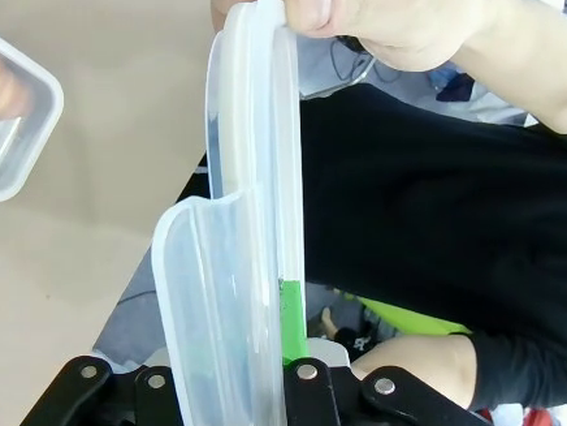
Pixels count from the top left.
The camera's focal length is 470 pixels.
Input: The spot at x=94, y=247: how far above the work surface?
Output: Its height is 0.0 centimeters.
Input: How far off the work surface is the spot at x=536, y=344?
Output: It's 43.4 centimeters up.
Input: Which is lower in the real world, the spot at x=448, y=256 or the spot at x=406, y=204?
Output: The spot at x=406, y=204 is lower.
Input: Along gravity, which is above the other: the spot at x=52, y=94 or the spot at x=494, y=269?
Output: The spot at x=494, y=269 is higher.
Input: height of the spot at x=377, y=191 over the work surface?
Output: Its height is 17.2 centimeters.
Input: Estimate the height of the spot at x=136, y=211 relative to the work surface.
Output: It's 0.0 centimeters up.
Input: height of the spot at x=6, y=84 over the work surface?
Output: Its height is 4.3 centimeters.
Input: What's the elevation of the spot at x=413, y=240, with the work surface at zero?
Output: It's 23.9 centimeters up.
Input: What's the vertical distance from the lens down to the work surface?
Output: It's 49.6 centimeters up.
